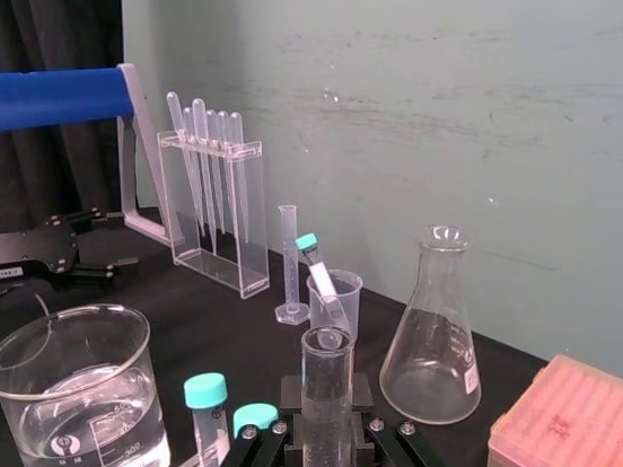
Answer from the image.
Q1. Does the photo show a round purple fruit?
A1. No.

Q2. Distance of the point at x=622, y=185 relative to the point at x=45, y=151? [centimetres]
A2. Approximately 109 cm.

Q3. Locate a test tube and estimate the distance from the camera (centimetres).
A3. x=326, y=382, 15 cm

